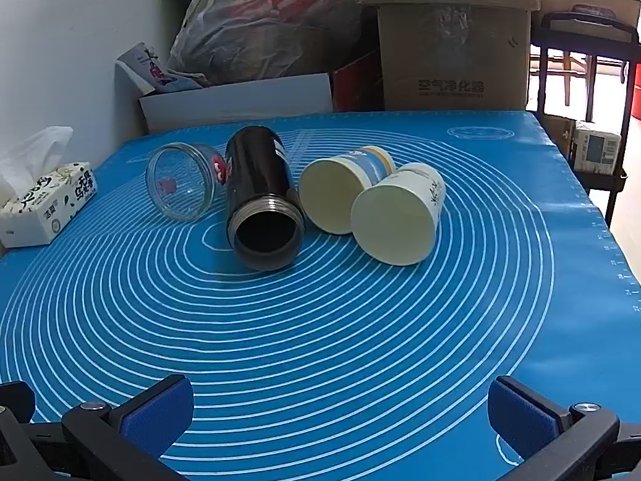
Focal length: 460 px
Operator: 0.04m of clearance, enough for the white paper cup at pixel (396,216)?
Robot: no
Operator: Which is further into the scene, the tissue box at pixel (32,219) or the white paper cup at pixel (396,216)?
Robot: the tissue box
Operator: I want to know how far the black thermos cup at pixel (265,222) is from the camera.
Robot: about 0.368m
